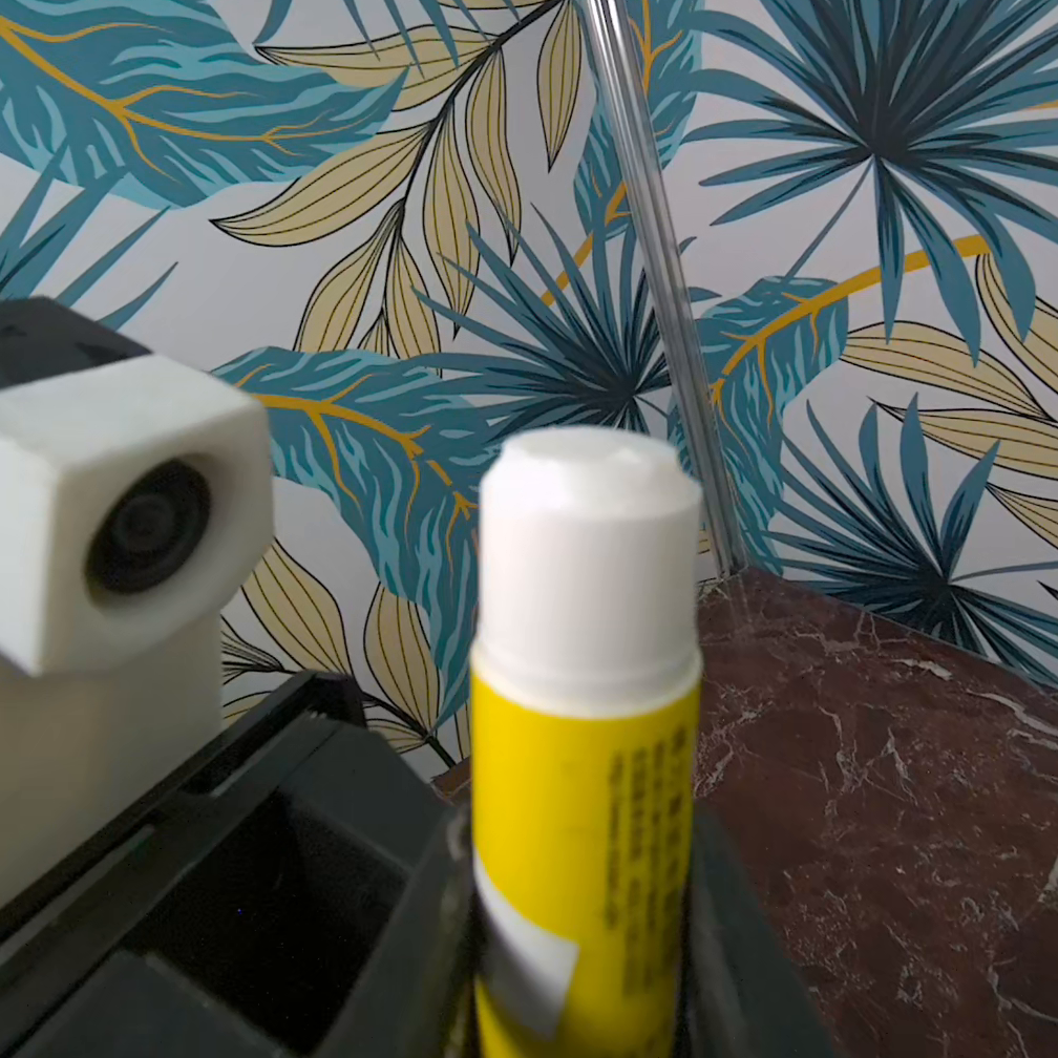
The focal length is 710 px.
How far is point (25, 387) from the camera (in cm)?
8.5
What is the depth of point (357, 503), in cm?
74.2
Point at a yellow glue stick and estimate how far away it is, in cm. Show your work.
Pixel: (586, 658)
Endpoints: (471, 751), (693, 751)
Size in pixels = 693 − 471 = 222 px
Real size ≈ 2.3 cm
Depth = focal length × real size ÷ size in pixels = 710 × 2.3 ÷ 222 = 7.4 cm
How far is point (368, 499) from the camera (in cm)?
74.8
